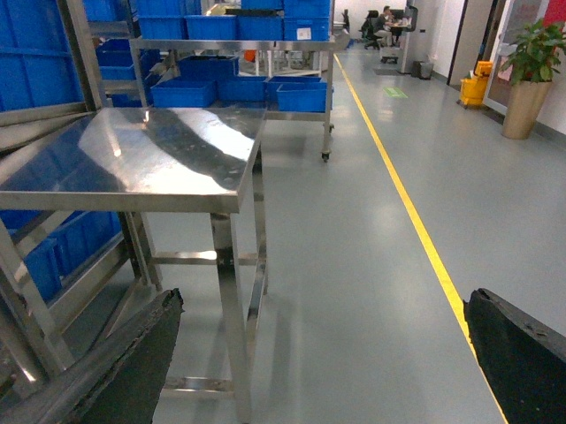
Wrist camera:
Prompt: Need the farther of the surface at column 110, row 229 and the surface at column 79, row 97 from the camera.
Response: the surface at column 110, row 229

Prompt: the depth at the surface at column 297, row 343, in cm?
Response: 132.5 centimeters

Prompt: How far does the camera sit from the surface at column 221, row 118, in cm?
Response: 106.8 centimeters

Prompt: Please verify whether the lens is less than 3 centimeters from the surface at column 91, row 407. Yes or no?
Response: no

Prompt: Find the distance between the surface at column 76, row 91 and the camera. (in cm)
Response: 115.9 centimeters

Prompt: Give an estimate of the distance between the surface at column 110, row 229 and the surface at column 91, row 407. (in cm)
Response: 155.9 centimeters

